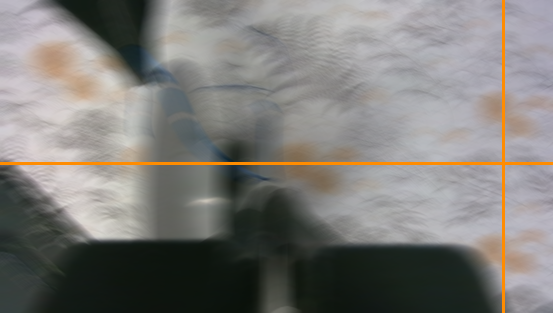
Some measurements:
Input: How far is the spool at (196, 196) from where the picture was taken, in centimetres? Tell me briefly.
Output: 17.9 cm or so.
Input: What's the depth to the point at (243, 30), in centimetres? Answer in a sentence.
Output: The point at (243, 30) sits about 32.4 cm away.
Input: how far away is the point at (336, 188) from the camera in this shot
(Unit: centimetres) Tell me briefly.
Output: Close to 34.0 cm.
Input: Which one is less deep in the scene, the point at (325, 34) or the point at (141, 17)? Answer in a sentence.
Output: That's the point at (141, 17).
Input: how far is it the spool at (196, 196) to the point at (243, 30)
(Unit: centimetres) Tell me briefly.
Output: Around 22.5 cm.
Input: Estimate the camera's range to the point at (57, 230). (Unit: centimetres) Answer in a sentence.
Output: It's 31.1 cm away.
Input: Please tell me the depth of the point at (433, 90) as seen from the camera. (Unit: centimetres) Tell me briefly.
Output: Somewhere near 34.7 cm.
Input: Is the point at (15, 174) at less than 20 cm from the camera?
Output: no
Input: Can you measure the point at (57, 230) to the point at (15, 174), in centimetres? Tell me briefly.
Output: Best guess: 7.6 cm.
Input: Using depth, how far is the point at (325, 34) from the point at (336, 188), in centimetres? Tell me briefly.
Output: approx 18.4 cm
